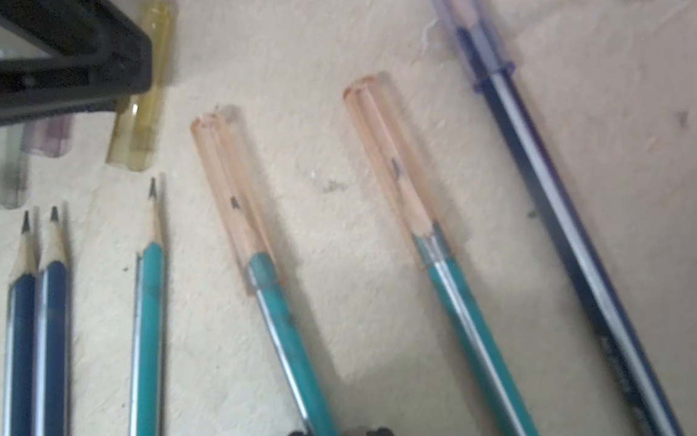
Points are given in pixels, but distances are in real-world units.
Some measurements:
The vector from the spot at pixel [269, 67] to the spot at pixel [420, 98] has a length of 2 inches.
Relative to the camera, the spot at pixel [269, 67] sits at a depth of 5 inches.
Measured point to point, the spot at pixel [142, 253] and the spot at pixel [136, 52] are 2 inches apart.
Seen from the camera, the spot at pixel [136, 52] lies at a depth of 4 inches.
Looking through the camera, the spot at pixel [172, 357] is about 4 inches away.
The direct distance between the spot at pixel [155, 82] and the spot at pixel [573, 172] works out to 5 inches.
